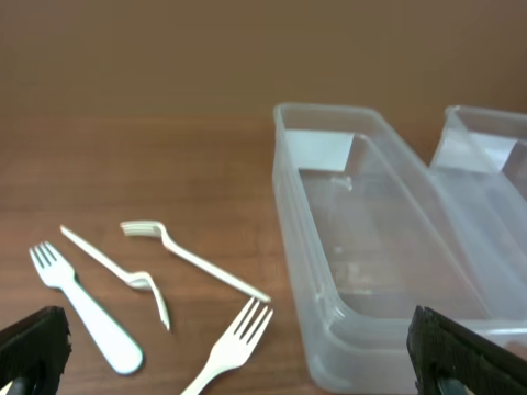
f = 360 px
**Question:** Is the container at pixel 382,259 located right or left of the gripper in the camera view?
**Answer:** right

**Question:** Moving the white fork at pixel 233,349 toward the container at pixel 382,259: is that a move to the left or to the right in this view?
**Answer:** right

**Question:** The container at pixel 382,259 remains still. In the picture, must the white fork at pixel 233,349 travel down or up to get to it?
**Answer:** up

**Question:** Does a 4in forward stroke of the gripper carry the fingertips past the container at pixel 382,259? Write 1 for yes and 0 for no.
**Answer:** 0

**Question:** If the gripper travels 9in the way it's pointing, do its fingertips stop short of the point level with the white fork at pixel 233,349? Write 1 for yes and 0 for no.
**Answer:** 0

